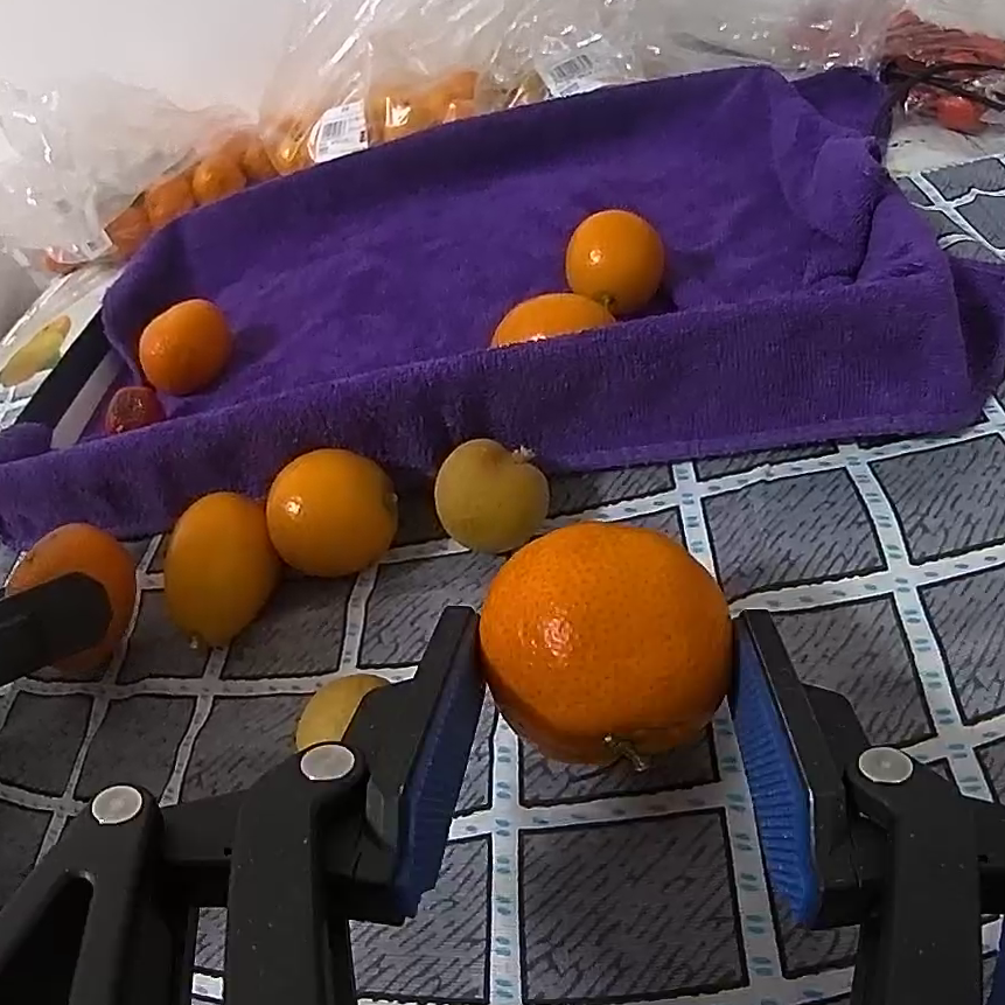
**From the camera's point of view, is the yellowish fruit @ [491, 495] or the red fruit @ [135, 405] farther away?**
That would be the red fruit.

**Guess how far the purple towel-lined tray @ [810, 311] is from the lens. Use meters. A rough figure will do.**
Somewhere near 0.16 meters.

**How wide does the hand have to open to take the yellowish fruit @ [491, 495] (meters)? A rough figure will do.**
It measures about 0.03 meters.

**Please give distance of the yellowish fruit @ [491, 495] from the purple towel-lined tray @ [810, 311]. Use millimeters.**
Looks like 84 millimeters.

